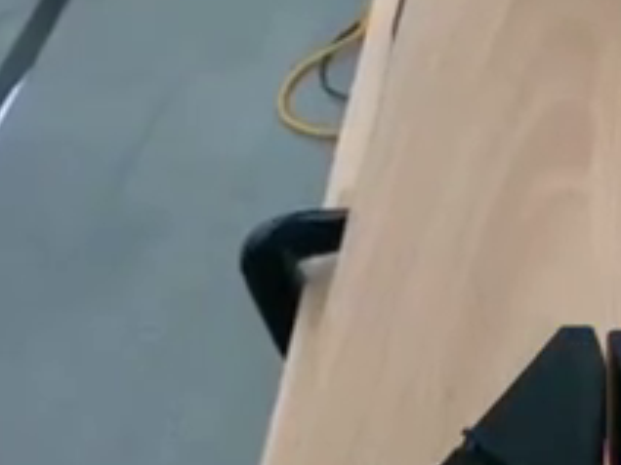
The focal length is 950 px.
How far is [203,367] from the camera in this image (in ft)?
4.987

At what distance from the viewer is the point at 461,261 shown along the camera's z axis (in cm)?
29.8

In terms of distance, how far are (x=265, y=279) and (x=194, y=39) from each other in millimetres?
1618

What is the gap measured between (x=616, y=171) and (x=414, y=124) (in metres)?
0.076

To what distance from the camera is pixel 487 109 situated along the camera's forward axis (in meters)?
0.336

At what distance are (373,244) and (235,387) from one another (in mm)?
1196

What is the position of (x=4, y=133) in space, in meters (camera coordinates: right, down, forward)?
(-0.575, -0.196, 1.997)

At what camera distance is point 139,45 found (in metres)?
2.065

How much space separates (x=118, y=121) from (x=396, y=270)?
169.2 centimetres

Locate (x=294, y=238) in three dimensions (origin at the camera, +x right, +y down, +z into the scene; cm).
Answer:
(-0.5, 0.3, 46.6)

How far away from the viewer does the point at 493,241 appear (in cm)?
29.9

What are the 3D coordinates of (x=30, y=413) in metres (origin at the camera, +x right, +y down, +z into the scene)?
(-0.408, 0.273, 1.561)

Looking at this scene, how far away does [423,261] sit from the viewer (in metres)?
0.302

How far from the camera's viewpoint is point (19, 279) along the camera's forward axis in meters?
1.746

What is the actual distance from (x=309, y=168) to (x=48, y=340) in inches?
19.90

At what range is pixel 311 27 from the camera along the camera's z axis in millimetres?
1958

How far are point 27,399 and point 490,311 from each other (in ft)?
4.598

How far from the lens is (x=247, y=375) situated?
4.882ft
